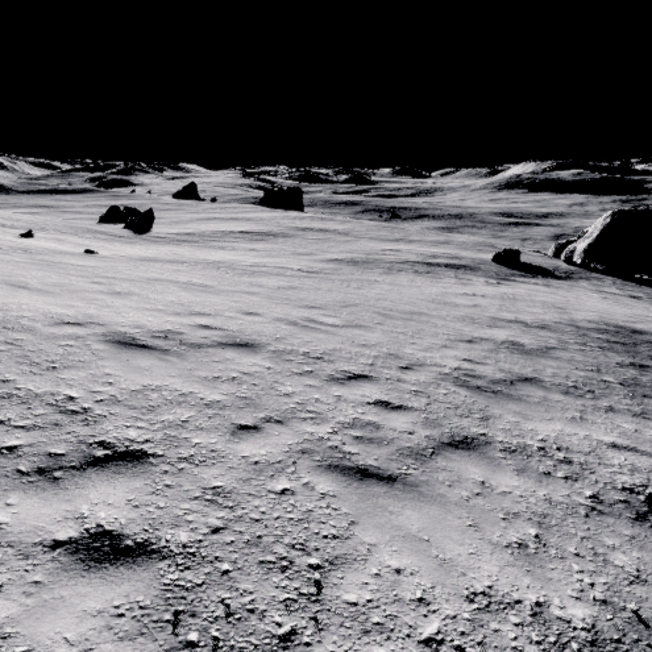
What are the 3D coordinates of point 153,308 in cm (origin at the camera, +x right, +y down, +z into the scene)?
(-372, -36, 902)

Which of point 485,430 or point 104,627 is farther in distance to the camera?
point 485,430

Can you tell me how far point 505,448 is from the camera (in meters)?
5.60

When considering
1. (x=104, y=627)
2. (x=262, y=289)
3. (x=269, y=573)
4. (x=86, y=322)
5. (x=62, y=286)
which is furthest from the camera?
(x=262, y=289)

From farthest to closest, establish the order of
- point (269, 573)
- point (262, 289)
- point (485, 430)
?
point (262, 289), point (485, 430), point (269, 573)

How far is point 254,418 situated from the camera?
501 cm

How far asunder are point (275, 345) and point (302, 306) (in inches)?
183

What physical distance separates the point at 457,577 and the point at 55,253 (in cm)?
1748

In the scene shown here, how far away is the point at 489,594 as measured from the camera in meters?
3.16

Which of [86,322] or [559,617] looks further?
[86,322]

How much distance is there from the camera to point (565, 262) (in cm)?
3950

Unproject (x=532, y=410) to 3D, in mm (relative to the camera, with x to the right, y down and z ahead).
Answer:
(3514, 1438, 7215)

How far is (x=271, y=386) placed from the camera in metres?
6.06

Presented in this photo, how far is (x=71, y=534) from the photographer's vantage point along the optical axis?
9.32 feet

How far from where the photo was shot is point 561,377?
379 inches

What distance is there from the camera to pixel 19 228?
27.0 metres

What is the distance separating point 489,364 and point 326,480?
6.71 metres

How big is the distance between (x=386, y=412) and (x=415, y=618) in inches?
127

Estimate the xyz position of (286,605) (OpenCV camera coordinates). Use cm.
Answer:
(-25, 180, 269)

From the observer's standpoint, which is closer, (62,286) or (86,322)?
(86,322)

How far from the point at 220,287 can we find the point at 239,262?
10094 millimetres

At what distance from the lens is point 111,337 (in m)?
6.62

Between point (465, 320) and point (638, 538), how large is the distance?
10.3m
